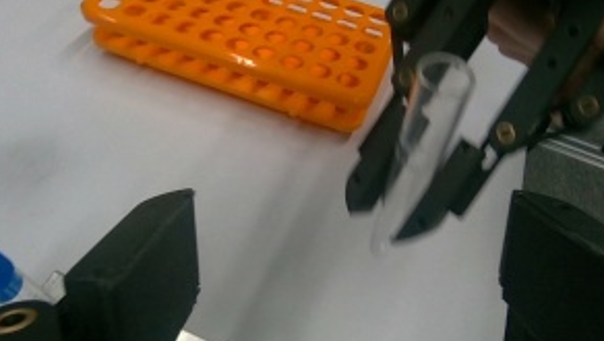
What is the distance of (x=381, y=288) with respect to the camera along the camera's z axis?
0.932 feet

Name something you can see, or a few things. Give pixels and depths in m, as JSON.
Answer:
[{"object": "tube", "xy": [420, 127], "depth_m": 0.122}, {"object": "orange rack", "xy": [255, 27], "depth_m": 0.365}]

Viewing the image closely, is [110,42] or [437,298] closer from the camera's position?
[437,298]

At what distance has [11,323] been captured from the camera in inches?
2.52

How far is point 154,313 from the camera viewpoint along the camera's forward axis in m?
0.079

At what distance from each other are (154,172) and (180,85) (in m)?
0.092

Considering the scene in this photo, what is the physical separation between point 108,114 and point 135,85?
0.121 feet

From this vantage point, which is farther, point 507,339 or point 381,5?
point 381,5

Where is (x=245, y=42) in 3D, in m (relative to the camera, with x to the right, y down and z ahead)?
(-0.044, -0.099, 0.352)

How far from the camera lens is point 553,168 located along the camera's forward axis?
4.208 feet

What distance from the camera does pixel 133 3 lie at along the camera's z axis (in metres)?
0.365

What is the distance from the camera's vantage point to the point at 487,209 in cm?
33.1

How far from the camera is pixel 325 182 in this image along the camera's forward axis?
0.331 metres

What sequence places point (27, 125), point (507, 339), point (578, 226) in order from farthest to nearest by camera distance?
point (27, 125), point (507, 339), point (578, 226)

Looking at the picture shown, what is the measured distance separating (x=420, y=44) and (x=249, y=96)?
22.8 centimetres

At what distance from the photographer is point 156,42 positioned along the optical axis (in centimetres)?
35.2

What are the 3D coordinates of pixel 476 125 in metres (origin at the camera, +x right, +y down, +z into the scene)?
(0.151, -0.039, 0.384)
